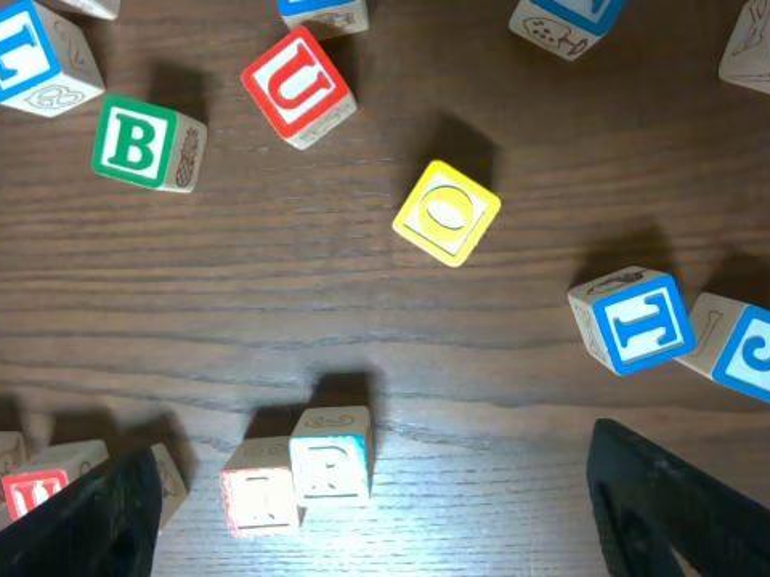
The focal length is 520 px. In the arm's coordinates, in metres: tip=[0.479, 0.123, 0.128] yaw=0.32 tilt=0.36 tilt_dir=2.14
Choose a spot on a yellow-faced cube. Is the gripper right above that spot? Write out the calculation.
Yellow-faced cube: pixel (448, 213)
Going straight down, the gripper lands at: (388, 342)
Gap right in the image ≈ 0.023 m
Gap up in the image ≈ 0.053 m
Image right, in the arm's axes = (cos(yaw), sin(yaw)) = (cos(0.32), sin(0.32)) = (0.949, 0.315)
Image up, in the arm's axes = (-sin(yaw), cos(yaw)) = (-0.315, 0.949)
Move = gap right * image right + gap up * image up = 0.023 * (0.949, 0.315) + 0.053 * (-0.315, 0.949) = (0.005, 0.058) m
Target = tip + move = (0.479, 0.123) + (0.005, 0.058) = (0.484, 0.181) m
Length of the move = sqrt(0.005^2 + 0.058^2) = 0.058 m
Lined up (within 0.02 m)? 0.058 >= 0.02, so no
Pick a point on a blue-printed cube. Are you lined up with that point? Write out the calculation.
Blue-printed cube: pixel (31, 48)
Going straight down, the gripper lands at: (388, 342)
Gap right in the image ≈ -0.134 m
Gap up in the image ≈ 0.114 m
Image right, in the arm's axes = (cos(yaw), sin(yaw)) = (cos(0.32), sin(0.32)) = (0.949, 0.315)
Image up, in the arm's axes = (-sin(yaw), cos(yaw)) = (-0.315, 0.949)
Move = gap right * image right + gap up * image up = -0.134 * (0.949, 0.315) + 0.114 * (-0.315, 0.949) = (-0.163, 0.066) m
Target = tip + move = (0.479, 0.123) + (-0.163, 0.066) = (0.316, 0.189) m
Length of the move = sqrt((-0.163)^2 + 0.066^2) = 0.176 m
Lined up (within 0.02 m)? 0.176 >= 0.02, so no
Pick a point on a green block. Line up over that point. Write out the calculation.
Green block: pixel (137, 122)
Going straight down, the gripper lands at: (388, 342)
Gap right in the image ≈ -0.093 m
Gap up in the image ≈ 0.087 m
Image right, in the arm's axes = (cos(yaw), sin(yaw)) = (cos(0.32), sin(0.32)) = (0.949, 0.315)
Image up, in the arm's axes = (-sin(yaw), cos(yaw)) = (-0.315, 0.949)
Move = gap right * image right + gap up * image up = -0.093 * (0.949, 0.315) + 0.087 * (-0.315, 0.949) = (-0.116, 0.053) m
Target = tip + move = (0.479, 0.123) + (-0.116, 0.053) = (0.363, 0.176) m
Length of the move = sqrt((-0.116)^2 + 0.053^2) = 0.128 m
Already lined up (within 0.02 m)? 0.128 >= 0.02, so no
